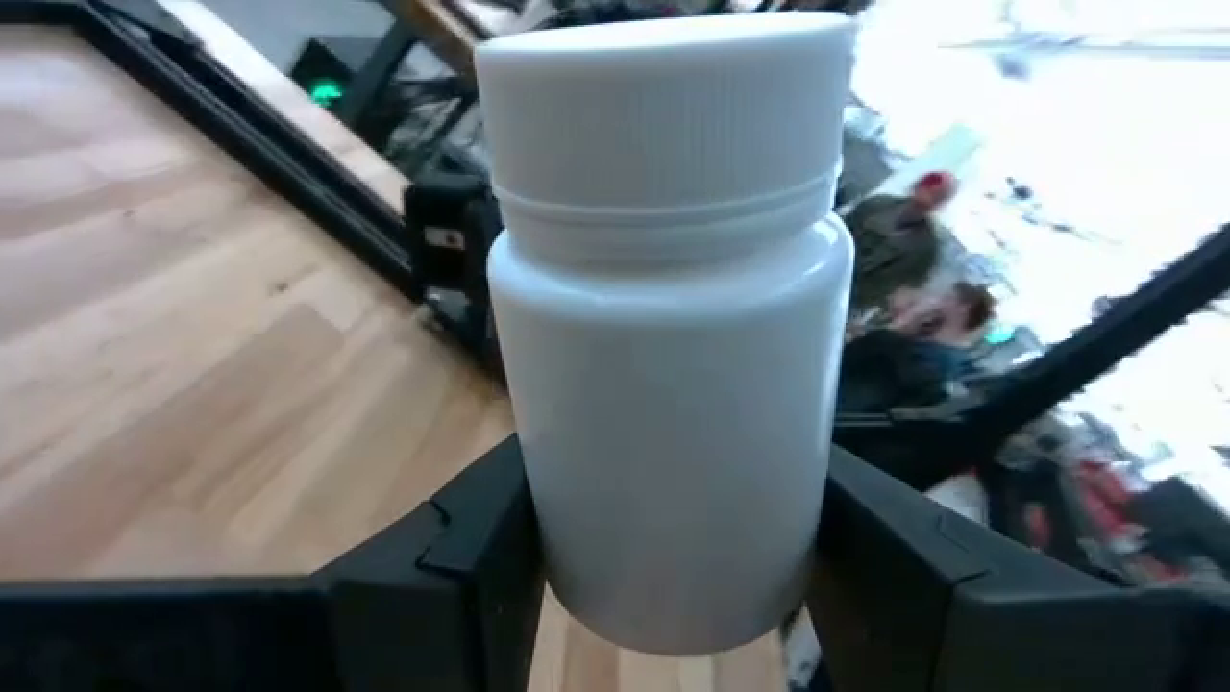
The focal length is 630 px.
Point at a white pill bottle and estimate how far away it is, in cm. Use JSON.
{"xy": [664, 346], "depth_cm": 5.8}
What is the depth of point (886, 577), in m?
0.073
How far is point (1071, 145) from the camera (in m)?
3.632
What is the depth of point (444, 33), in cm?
139.8
